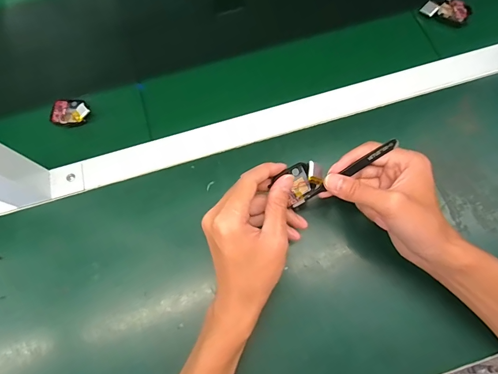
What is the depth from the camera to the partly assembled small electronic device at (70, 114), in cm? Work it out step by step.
Edges: (50, 112), (90, 114)
Real size parallel to the image plane ≈ 5.4 cm
Size in pixels = √((90 − 50)² + (114 − 112)²) = 40 px
Focal length ≈ 340 px
Distance from the camera = focal length × real size ÷ size in pixels = 340 × 5.4 ÷ 40 = 45.9 cm
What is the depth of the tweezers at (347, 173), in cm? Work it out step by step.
Edges: (306, 197), (397, 141)
Real size parallel to the image plane ≈ 10.6 cm
Size in pixels = √((397 − 306)² + (197 − 141)²) = 107 px
Distance from the camera = focal length × real size ÷ size in pixels = 340 × 10.6 ÷ 107 = 33.7 cm
